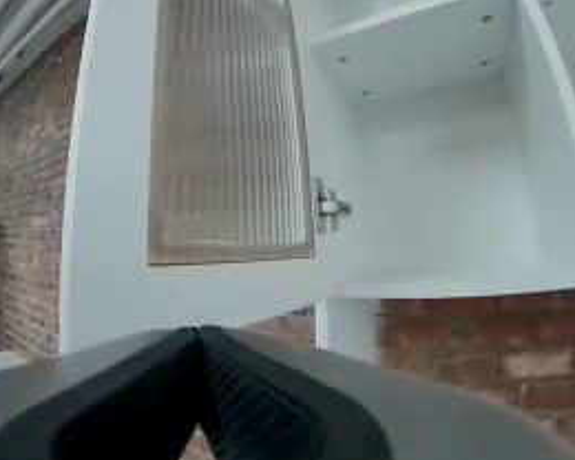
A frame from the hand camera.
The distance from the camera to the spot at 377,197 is 58cm.
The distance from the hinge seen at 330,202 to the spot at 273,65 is 16cm.
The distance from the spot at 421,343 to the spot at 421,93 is 44cm.
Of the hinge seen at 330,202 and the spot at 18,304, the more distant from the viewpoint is the spot at 18,304.
